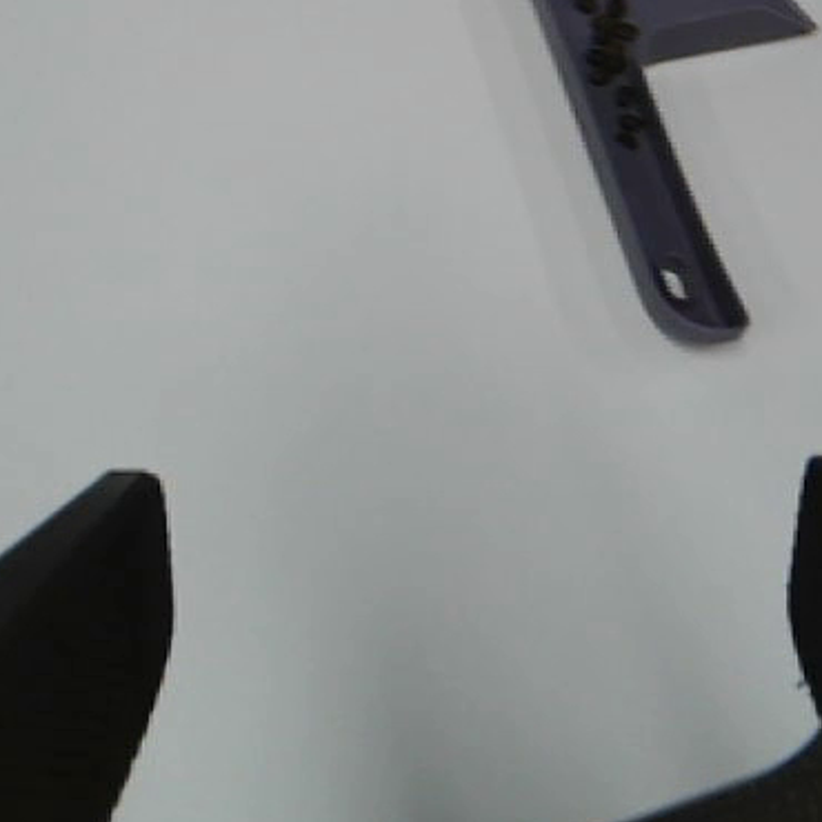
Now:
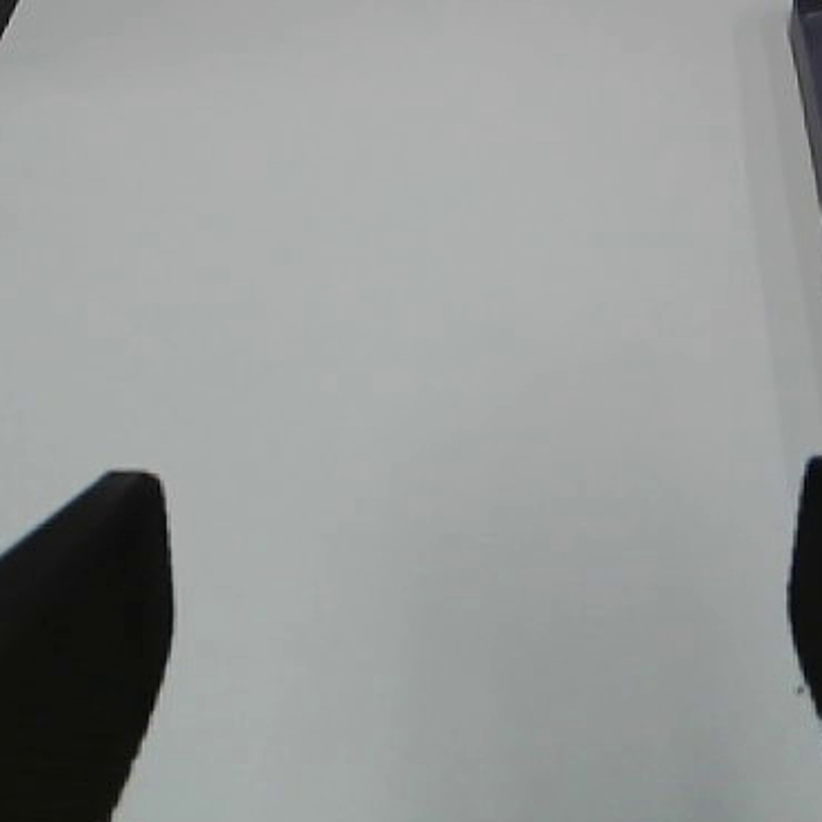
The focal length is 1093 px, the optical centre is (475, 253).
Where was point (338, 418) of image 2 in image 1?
[72, 372]
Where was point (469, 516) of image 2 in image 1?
[243, 438]
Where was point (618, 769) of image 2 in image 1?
[450, 647]
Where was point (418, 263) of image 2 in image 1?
[121, 174]
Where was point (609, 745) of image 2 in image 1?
[436, 626]
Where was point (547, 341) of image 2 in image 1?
[284, 227]
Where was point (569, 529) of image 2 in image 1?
[351, 421]
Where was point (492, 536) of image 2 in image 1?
[272, 452]
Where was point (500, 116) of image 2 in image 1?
out of view
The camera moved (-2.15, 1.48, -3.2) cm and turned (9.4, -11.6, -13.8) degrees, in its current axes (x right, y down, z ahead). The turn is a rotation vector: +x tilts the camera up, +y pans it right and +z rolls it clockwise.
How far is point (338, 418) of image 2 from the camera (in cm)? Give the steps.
In image 1: (72, 372)
Lens distortion: small
Corrected for the turn = (72, 372) rotated by (-9.4, 11.6, 13.8) degrees = (264, 474)
Disparity in x = 264 - 338 = -74 px
Pixels from centre = 264 - 475 = -211 px
Depth = (focal length * move right - pixels from centre * move ahead) / disparity = (1093 * (-2.15) - (-211) * (-3.2)) / (-74) = (-2349.95 - 675.2) / (-74) = -3025.15 / (-74) = 40.9 cm
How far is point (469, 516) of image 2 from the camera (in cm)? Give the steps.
In image 1: (243, 438)
Lens distortion: small
Corrected for the turn = (243, 438) rotated by (-9.4, 11.6, 13.8) degrees = (402, 585)
Disparity in y = 585 - 516 = 69 px
Pixels from centre = 585 - 253 = 332 px
Depth = (focal length * move down - pixels from centre * move ahead) / disparity = (1093 * 1.48 - 332 * (-3.2)) / 69 = (1617.64 - (-1062.4)) / 69 = 2680.04 / 69 = 38.8 cm
